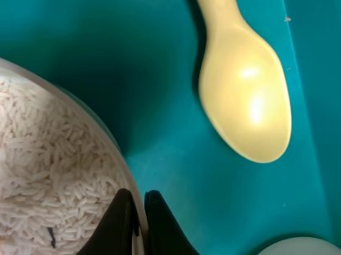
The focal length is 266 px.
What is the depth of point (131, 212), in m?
0.081
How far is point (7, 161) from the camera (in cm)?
9.9
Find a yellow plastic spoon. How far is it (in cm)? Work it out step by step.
Location: (243, 91)
Edges: (201, 66), (275, 54)
Size in the image = √((275 − 201)² + (66 − 54)²) = 75 px
Physical size ≈ 2.8 cm
Depth = focal length × physical size / size in the image = 266 × 2.8 / 75 = 9.9 cm
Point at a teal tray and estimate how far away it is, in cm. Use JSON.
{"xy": [122, 43], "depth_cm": 10.3}
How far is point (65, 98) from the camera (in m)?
0.100
